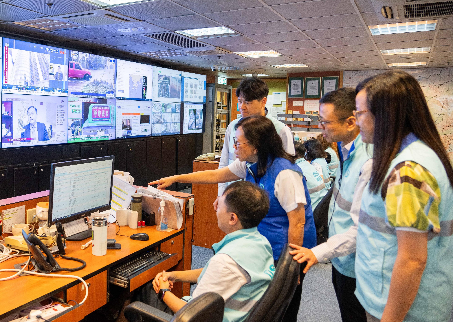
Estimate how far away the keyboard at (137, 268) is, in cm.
182.0
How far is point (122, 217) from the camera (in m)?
2.246
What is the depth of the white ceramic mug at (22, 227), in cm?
178.2
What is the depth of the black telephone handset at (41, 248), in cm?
150.8
